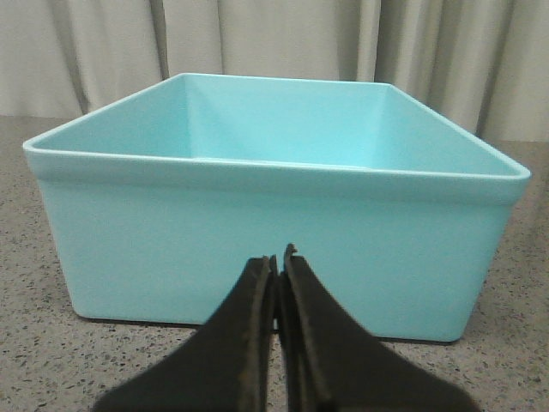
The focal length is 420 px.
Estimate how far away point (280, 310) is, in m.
0.114
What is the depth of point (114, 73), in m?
0.644
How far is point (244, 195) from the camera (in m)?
0.194
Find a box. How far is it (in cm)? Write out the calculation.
Pixel: (193, 176)
Edge pixels: (40, 187), (507, 218)
Apparent size = √((507 − 40)² + (218 − 187)²) = 468 px
Real size ≈ 21.8 cm
Depth = focal length × real size ÷ apparent size = 420 × 21.8 ÷ 468 = 19.6 cm
